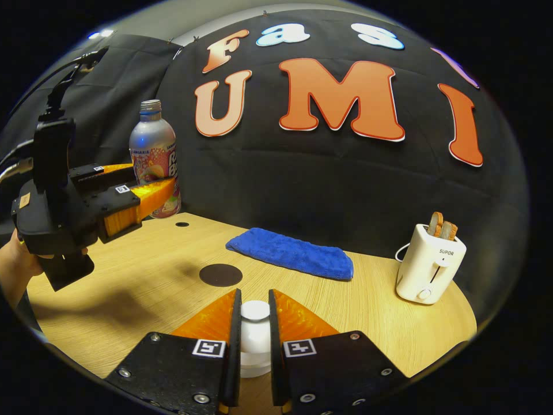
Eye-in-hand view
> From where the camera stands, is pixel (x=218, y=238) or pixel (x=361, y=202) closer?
Pixel (x=361, y=202)
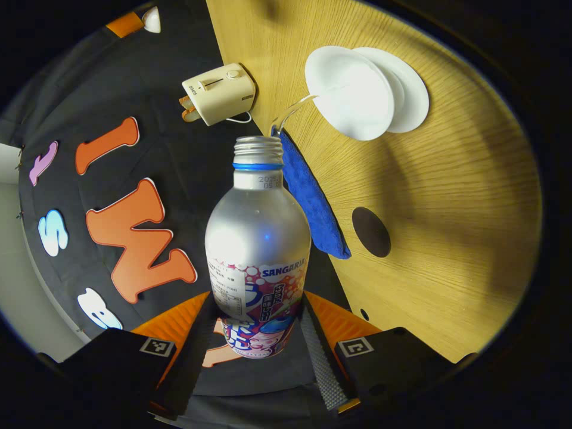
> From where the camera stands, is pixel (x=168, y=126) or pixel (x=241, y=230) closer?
Pixel (x=241, y=230)
